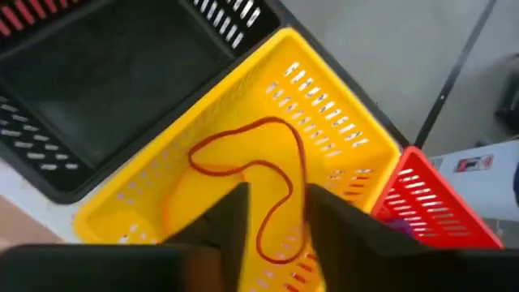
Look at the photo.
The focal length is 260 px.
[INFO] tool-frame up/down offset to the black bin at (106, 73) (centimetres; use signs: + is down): -4
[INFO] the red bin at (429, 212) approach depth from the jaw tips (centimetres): 8
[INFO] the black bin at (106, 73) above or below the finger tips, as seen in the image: above
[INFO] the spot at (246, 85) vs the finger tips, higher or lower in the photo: higher
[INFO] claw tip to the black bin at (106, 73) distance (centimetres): 14
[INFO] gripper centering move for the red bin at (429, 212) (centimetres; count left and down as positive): (-13, 7)
